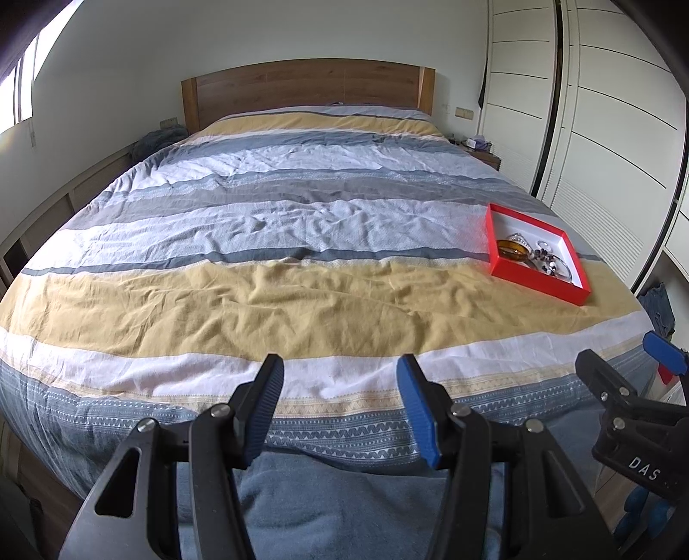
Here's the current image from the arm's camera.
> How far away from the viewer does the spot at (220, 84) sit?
I'd say 132.5 centimeters.
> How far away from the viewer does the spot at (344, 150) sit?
I'd say 89.4 centimeters.
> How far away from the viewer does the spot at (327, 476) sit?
I'd say 16.3 centimeters.
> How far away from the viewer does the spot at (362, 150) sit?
I'd say 91.0 centimeters.
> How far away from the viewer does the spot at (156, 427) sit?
I'd say 6.1 centimeters.
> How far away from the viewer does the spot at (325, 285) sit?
I'd say 34.1 centimeters.
